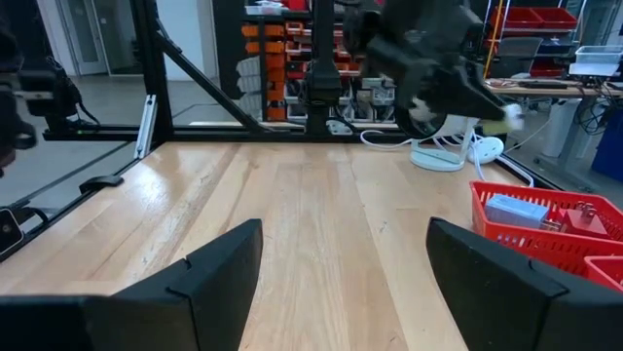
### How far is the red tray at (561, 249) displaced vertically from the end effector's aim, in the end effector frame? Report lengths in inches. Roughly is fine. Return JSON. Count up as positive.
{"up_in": -5}

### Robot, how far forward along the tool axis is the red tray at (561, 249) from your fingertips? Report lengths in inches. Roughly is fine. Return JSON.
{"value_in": 7}

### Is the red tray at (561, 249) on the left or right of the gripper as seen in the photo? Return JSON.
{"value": "right"}

